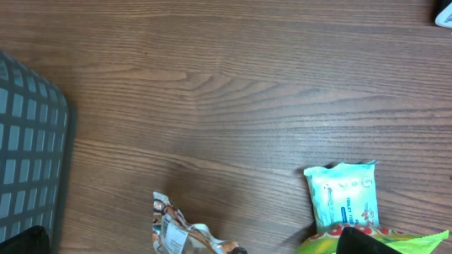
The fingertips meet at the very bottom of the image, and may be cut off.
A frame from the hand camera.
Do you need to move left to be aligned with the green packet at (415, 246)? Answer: Nope
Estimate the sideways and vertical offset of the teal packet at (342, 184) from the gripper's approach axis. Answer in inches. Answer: It's 7.2 in to the right and 4.4 in down.
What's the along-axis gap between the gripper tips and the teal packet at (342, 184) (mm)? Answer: 201 mm ahead.
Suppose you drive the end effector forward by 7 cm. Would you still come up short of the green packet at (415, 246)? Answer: Yep
